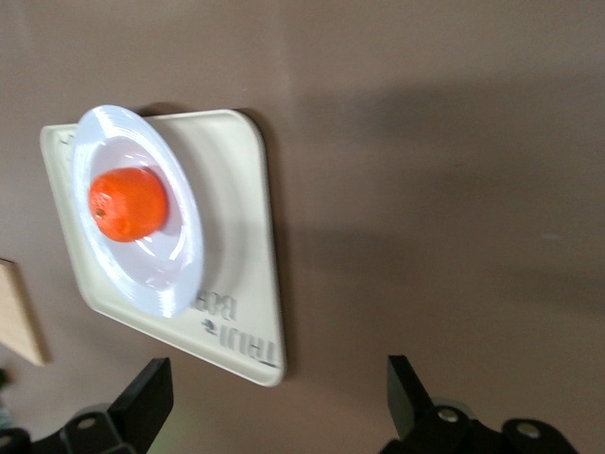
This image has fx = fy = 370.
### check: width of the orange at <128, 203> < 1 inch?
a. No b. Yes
a

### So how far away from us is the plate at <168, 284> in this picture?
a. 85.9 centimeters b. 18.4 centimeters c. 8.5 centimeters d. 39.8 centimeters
d

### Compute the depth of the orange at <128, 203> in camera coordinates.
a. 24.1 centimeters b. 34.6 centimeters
b

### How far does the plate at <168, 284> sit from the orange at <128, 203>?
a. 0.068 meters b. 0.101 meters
b

